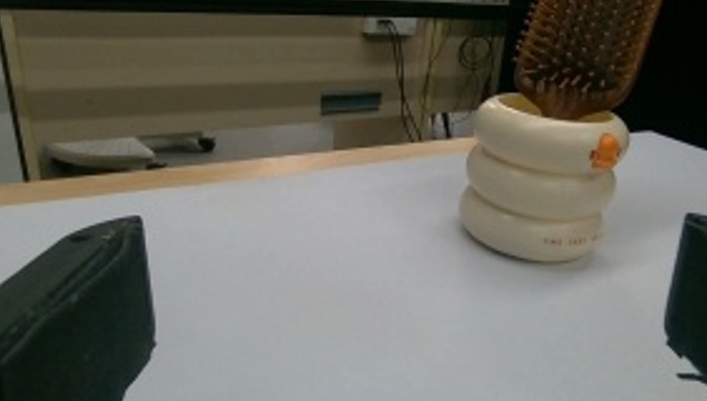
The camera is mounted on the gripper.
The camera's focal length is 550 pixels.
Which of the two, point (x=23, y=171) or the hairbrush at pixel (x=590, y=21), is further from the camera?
point (x=23, y=171)

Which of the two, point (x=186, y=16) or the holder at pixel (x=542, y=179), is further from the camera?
point (x=186, y=16)

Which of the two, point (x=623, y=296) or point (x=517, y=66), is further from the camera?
point (x=517, y=66)

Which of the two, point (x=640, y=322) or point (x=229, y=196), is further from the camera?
point (x=229, y=196)

